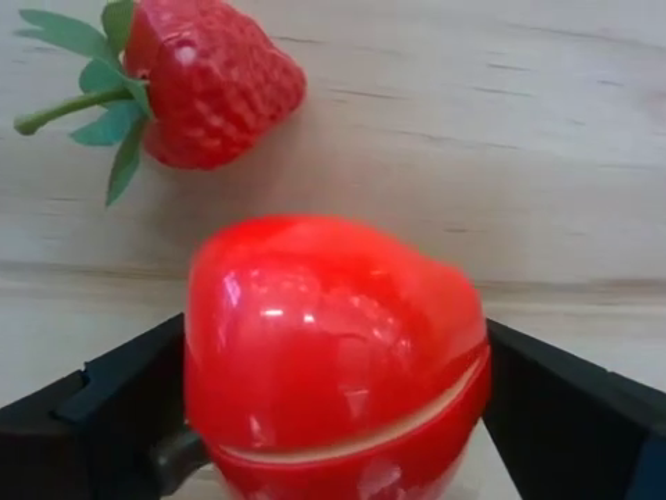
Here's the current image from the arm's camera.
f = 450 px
Query: If fog creeps into the image from the bottom edge, which of the small strawberry seen at column 200, row 88 or the glossy red fruit seen at column 336, row 374 is swallowed first?
[A] the glossy red fruit
[B] the small strawberry
Result: [A] the glossy red fruit
Query: If a robot asked for the leftmost of the glossy red fruit seen at column 336, row 374 and the small strawberry seen at column 200, row 88 picked the glossy red fruit seen at column 336, row 374, did it make a mistake?
[A] no
[B] yes
Result: [B] yes
Query: Should a person facing the camera turn right to look at the small strawberry seen at column 200, row 88?
[A] yes
[B] no
Result: [A] yes
